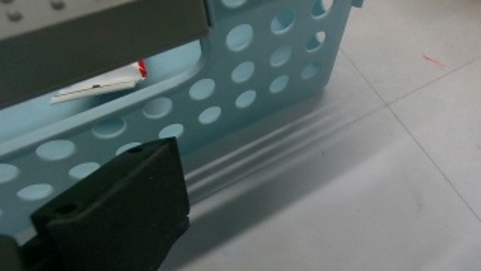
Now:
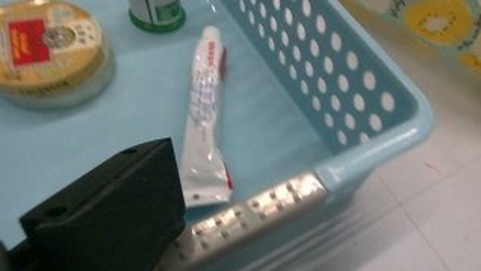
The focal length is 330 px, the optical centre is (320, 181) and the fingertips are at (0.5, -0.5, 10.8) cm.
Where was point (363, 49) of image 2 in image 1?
out of view
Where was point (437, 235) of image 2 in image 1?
[438, 142]
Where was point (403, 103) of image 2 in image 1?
out of view
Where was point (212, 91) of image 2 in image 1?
out of view
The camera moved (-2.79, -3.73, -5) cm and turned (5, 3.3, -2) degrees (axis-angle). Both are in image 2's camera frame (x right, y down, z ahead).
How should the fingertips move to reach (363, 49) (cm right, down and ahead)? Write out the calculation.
In image 1: out of view, so can't triangulate
Depth: about 15.7 cm
Right of the camera = (x - centre x) * depth / focal length = (363 - 320) * 15.7 / 330 = 2.0 cm
Down from the camera = (y - centre y) * depth / focal length = (49 - 181) * 15.7 / 330 = -6.3 cm
From the fingertips = (right, down, depth) - fingertips = (2.0, -6.3, 15.7) - (0.5, -0.5, 10.8) = (1.5, -5.8, 4.9) cm
Is that point where the fingertips would close? no
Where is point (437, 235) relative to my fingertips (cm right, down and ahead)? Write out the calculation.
In image 1: (438, 142)
Lens distortion: small
With the camera's turn undone = (438, 142) rotated by (-5, -3.3, 2) degrees = (417, 175)
Disparity in y = 175 - 235 = -60 px
Pixels from centre = 175 - 181 = -6 px
Depth = (focal length * move down - pixels from centre * move ahead) / disparity = (330 * (-3.73) - (-6) * (-5)) / (-60) = (-1230.9 - 30) / (-60) = -1260.9 / (-60) = 21.0 cm
Right of the camera = (x - centre x) * depth / focal length = (437 - 320) * 21.0 / 330 = 7.4 cm
Down from the camera = (y - centre y) * depth / focal length = (235 - 181) * 21.0 / 330 = 3.4 cm
From the fingertips = (right, down, depth) - fingertips = (7.4, 3.4, 21.0) - (0.5, -0.5, 10.8) = (6.9, 3.9, 10.2) cm
Is that point where the fingertips would close? no
